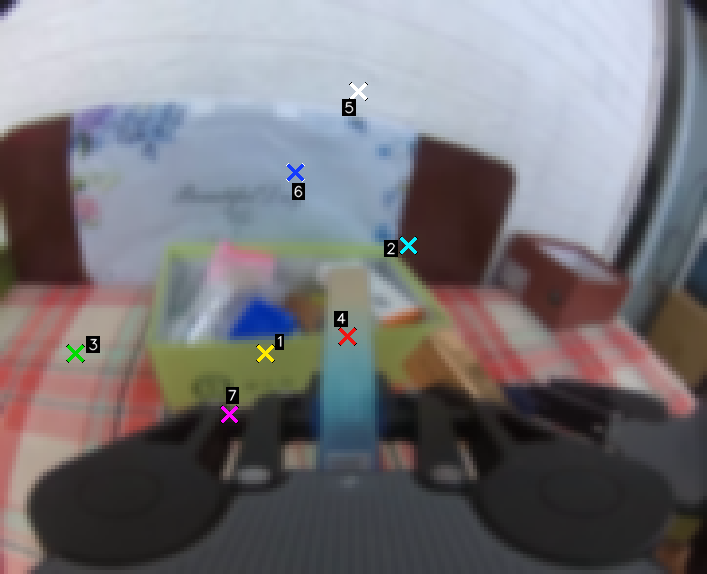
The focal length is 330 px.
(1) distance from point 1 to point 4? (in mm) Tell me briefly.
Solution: Just about 136 millimetres.
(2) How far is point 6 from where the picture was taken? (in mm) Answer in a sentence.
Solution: It's 394 millimetres away.
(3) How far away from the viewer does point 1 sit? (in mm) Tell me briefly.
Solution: Close to 248 millimetres.
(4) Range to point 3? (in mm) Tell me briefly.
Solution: 266 millimetres or so.
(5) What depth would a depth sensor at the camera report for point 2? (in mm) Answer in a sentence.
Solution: The depth is 503 millimetres.
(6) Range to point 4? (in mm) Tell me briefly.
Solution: Estimated at 131 millimetres.
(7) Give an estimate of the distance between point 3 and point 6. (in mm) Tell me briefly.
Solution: 347 millimetres
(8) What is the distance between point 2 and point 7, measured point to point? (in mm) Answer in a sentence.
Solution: They're about 448 millimetres apart.
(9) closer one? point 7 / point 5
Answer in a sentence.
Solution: Point 7 is the nearer one.
